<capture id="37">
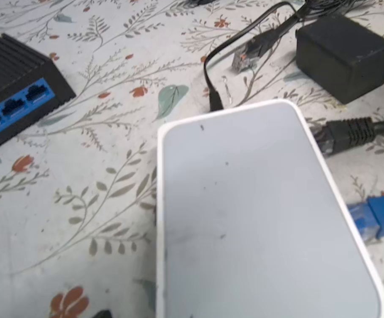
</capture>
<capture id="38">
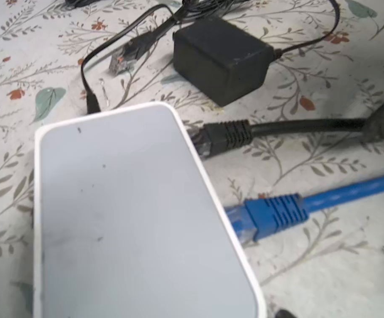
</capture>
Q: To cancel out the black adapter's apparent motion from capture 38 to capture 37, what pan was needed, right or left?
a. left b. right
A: b.
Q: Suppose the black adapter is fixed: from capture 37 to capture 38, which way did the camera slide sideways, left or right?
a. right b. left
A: a.
